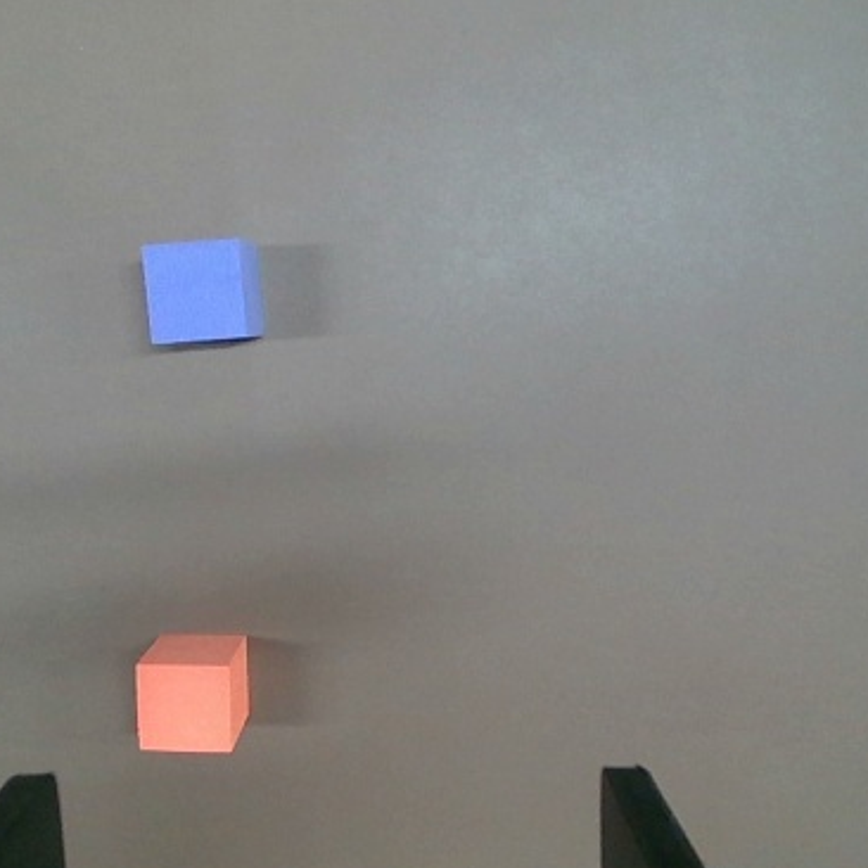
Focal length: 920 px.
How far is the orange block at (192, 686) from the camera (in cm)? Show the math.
Real size ≈ 7.6 cm
Edge pixels: (192, 636), (192, 750)
Apparent size = 750 − 636 = 114 px
Depth = focal length × real size / apparent size = 920 × 7.6 / 114 = 61.3 cm
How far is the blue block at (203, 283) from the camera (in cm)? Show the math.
Real size ≈ 5.9 cm
Edge pixels: (200, 240), (207, 339)
Apparent size = √((207 − 200)² + (339 − 240)²) = 99 px
Depth = focal length × real size / apparent size = 920 × 5.9 / 99 = 54.8 cm
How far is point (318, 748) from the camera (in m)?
0.663
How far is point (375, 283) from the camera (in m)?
0.607
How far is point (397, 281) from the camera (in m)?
0.607
